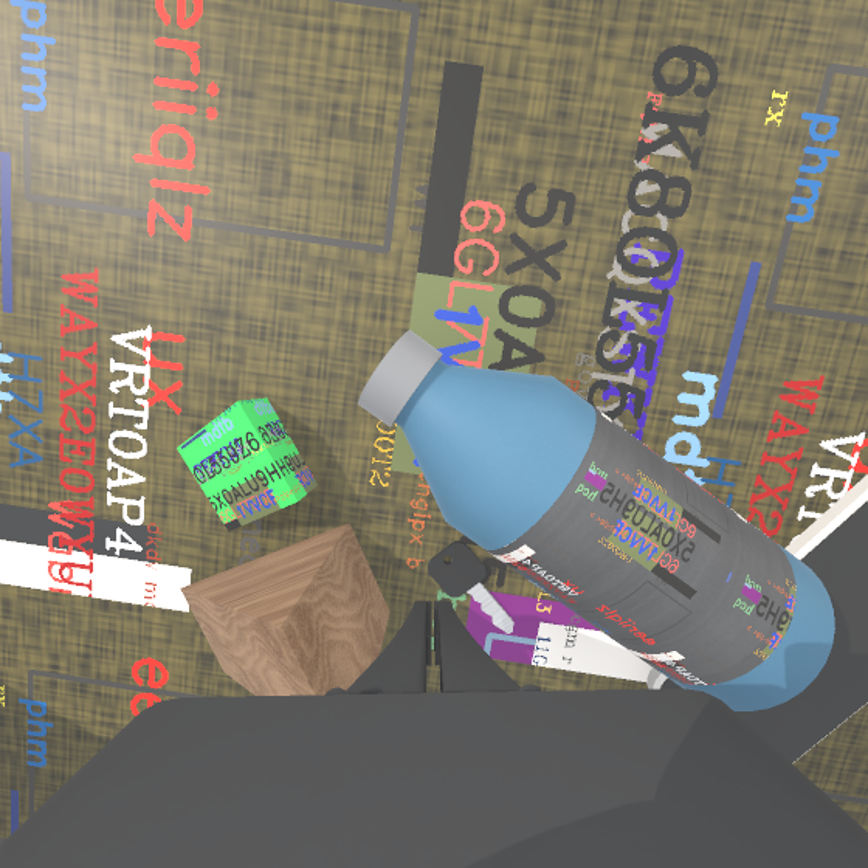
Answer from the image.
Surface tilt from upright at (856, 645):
90°
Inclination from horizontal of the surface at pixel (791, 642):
12°
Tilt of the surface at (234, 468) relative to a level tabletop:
27°
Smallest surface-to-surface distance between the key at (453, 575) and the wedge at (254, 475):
2 inches
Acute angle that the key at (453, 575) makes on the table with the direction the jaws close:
51°
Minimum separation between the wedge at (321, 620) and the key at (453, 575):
1 inch
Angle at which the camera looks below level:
82°
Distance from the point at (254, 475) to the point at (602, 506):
5 inches
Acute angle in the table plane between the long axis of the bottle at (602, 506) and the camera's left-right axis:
36°
